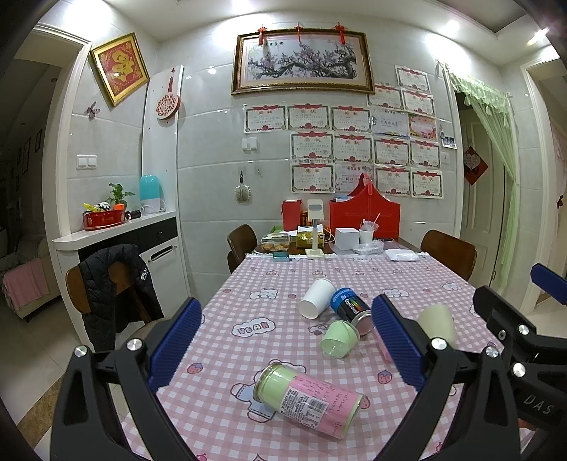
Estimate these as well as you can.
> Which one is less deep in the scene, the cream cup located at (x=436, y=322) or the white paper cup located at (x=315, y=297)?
The cream cup sits closer.
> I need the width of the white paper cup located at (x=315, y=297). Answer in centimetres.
The white paper cup located at (x=315, y=297): about 6.1 cm.
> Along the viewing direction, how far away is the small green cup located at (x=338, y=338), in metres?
Depth: 0.331 m.
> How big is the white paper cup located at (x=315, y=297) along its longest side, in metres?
0.104 m end to end.
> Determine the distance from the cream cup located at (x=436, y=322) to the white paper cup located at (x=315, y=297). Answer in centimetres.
Somewhere around 26.5 cm.
